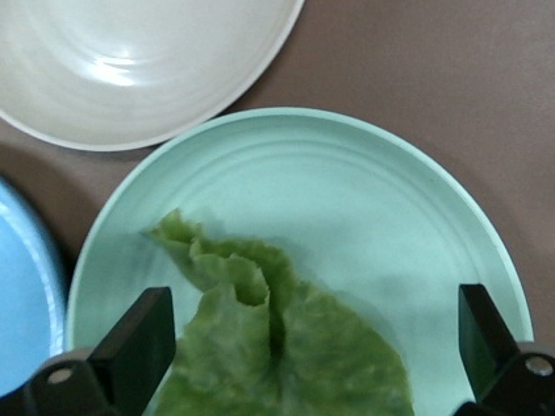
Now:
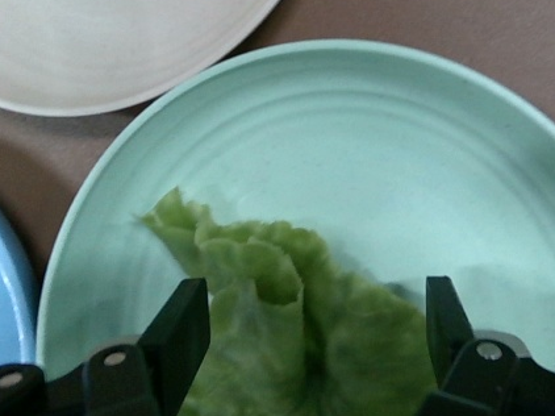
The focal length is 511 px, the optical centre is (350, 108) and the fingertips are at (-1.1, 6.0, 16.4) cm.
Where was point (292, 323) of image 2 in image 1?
[261, 319]
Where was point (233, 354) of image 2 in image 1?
[216, 338]
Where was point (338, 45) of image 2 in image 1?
[306, 113]
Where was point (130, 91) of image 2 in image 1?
[144, 133]
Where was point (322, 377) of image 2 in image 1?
[282, 358]
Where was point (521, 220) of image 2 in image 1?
[437, 245]
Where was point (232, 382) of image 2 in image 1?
[215, 358]
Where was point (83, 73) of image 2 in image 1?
[105, 110]
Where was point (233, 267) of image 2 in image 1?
[218, 274]
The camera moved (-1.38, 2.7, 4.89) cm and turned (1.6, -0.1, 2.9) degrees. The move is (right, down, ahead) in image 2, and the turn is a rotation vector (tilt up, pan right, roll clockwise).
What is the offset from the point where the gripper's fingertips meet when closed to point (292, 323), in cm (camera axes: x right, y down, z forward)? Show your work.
In image 1: (261, 319)
Lens distortion: small
Without the rotation = (261, 319) rotated by (-1.6, 0.1, -2.9) degrees = (272, 340)
Parallax in x = 272 - 292 = -20 px
Pixels from centre = 272 - 350 = -78 px
Depth = (focal length * move right - pixels from centre * move ahead) / parallax = (511 * (-1.38) - (-78) * 4.89) / (-20) = (-705.18 - (-381.42)) / (-20) = -323.76 / (-20) = 16.2 cm
Right of the camera = (x - centre x) * depth / focal length = (292 - 350) * 16.2 / 511 = -1.8 cm
Down from the camera = (y - centre y) * depth / focal length = (323 - 108) * 16.2 / 511 = 6.8 cm
From the fingertips = (right, down, depth) - fingertips = (-1.8, 6.8, 16.2) - (-1.1, 6.0, 16.4) = (-0.7, 0.8, -0.2) cm
Is that point where the fingertips would close? yes
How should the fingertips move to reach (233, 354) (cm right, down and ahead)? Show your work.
In image 1: (216, 338)
Lens distortion: small
Without the rotation = (216, 338) rotated by (-1.6, 0.1, -2.9) degrees = (227, 362)
Parallax in y = 362 - 354 = 8 px, too small to triangulate
Estimated depth ≈ 16.2 cm
Right of the camera = (x - centre x) * depth / focal length = (233 - 350) * 16.2 / 511 = -3.7 cm
Down from the camera = (y - centre y) * depth / focal length = (354 - 108) * 16.2 / 511 = 7.8 cm
From the fingertips = (right, down, depth) - fingertips = (-3.7, 7.8, 16.2) - (-1.1, 6.0, 16.4) = (-2.6, 1.8, -0.2) cm
Is that point where the fingertips would close? no
